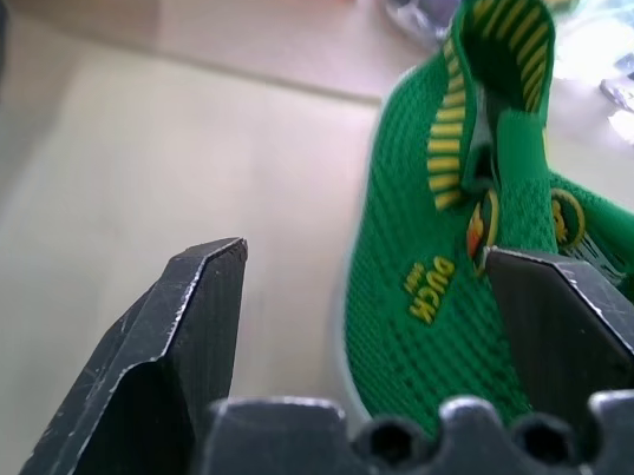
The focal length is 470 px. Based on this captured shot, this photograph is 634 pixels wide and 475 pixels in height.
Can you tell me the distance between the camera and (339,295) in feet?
0.512

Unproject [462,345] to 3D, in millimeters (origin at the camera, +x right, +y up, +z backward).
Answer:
(36, -27, -115)

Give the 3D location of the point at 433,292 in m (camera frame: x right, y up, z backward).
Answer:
(0.033, -0.016, -0.130)

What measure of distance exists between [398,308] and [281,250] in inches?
2.08

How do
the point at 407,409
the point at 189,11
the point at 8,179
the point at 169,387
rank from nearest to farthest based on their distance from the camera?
the point at 169,387
the point at 407,409
the point at 8,179
the point at 189,11

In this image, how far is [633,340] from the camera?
2.35 inches

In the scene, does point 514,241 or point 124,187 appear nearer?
point 514,241

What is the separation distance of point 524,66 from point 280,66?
145mm

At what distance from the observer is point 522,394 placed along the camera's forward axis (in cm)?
9.3

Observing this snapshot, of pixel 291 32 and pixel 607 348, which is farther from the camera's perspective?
pixel 291 32

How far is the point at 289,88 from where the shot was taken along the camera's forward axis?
0.242 meters

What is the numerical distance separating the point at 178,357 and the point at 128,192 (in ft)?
0.394

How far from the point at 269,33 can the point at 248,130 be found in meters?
0.095

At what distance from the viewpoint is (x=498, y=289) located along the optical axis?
0.317 ft

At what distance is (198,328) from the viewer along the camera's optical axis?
0.069 metres

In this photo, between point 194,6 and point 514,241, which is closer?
point 514,241

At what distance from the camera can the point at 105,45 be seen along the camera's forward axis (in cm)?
21.1

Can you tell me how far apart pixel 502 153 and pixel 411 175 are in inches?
1.17

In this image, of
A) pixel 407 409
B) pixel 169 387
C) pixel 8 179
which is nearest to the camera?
pixel 169 387

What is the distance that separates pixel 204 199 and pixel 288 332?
0.210 ft

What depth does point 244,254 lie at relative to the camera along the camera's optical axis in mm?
109

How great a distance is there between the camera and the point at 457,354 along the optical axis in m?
0.115

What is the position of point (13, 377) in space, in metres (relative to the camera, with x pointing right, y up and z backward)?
(-0.076, -0.035, -0.118)
